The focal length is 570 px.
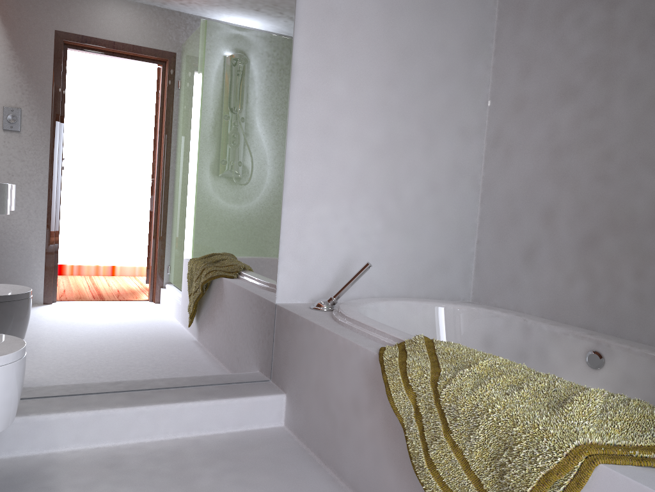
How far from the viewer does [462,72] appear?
106 inches

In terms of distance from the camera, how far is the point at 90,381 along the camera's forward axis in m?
2.04

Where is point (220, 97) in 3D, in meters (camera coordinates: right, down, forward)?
(-0.41, -0.57, 2.16)

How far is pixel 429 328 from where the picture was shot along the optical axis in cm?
248

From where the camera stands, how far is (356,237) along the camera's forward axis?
2506 millimetres

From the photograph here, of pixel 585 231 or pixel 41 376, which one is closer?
pixel 41 376

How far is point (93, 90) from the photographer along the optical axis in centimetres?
196

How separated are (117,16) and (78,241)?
79cm

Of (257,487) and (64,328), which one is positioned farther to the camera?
(64,328)

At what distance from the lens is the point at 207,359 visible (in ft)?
7.32

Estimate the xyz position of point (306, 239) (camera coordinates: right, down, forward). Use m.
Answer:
(-0.09, -0.03, 2.40)

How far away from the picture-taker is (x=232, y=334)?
7.43ft

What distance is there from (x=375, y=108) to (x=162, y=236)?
1070 millimetres

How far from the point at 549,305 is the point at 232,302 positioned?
1.32 m

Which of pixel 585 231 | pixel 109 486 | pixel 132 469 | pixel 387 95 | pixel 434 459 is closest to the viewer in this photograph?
pixel 434 459

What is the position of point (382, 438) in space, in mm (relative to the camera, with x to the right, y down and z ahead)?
(154, 541, 1597)

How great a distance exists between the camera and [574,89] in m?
2.32

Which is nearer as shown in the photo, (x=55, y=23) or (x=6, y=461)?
(x=6, y=461)

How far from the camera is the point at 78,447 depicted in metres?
1.89

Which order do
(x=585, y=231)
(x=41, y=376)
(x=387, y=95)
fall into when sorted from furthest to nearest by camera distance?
(x=387, y=95) > (x=585, y=231) > (x=41, y=376)

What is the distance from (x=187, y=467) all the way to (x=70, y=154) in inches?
43.9

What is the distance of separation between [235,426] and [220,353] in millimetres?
288

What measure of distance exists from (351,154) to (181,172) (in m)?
0.74
